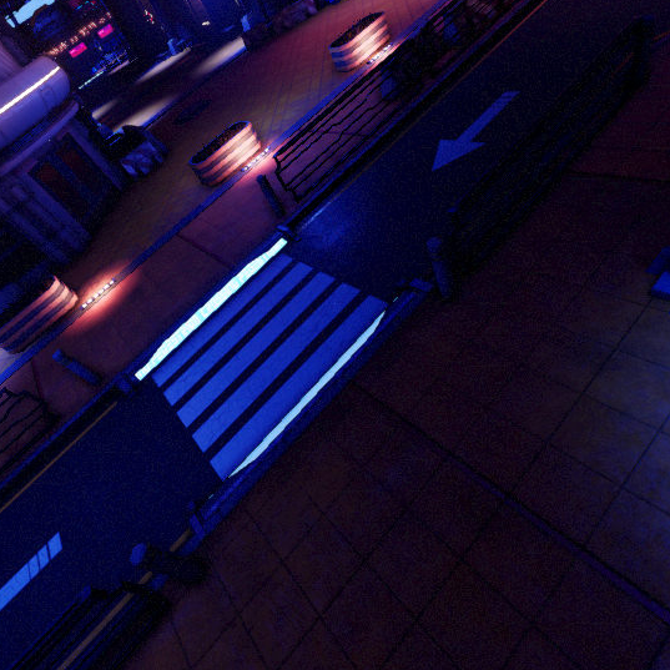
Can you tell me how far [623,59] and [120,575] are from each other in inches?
510

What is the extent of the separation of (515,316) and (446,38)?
10.2 metres

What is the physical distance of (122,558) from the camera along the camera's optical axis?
569cm

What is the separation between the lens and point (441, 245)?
529 centimetres

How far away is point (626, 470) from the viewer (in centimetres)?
403

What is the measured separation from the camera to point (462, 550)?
162 inches

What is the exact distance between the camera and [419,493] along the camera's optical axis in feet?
15.0

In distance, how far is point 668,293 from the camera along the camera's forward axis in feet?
15.7

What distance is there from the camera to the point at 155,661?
178 inches

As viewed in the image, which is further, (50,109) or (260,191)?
(50,109)

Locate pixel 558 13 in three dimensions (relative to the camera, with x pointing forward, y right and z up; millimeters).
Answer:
(10650, 5874, 8537)

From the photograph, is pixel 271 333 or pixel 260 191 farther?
pixel 260 191

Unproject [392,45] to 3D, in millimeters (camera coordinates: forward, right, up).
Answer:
(13440, 1925, 9905)

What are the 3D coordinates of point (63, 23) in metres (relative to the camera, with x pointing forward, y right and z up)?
(41.79, -30.53, 34.99)

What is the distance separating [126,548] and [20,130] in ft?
38.9

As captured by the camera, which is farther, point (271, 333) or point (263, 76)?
point (263, 76)

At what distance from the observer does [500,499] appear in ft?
14.0

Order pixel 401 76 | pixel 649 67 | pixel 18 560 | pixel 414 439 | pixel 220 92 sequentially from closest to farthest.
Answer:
pixel 414 439 → pixel 18 560 → pixel 649 67 → pixel 401 76 → pixel 220 92

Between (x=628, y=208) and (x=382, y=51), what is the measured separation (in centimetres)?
1113

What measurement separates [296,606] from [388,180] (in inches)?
316

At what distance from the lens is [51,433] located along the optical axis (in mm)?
7741

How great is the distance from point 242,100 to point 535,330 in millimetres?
16501

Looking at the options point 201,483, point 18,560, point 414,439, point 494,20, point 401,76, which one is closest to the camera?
point 414,439
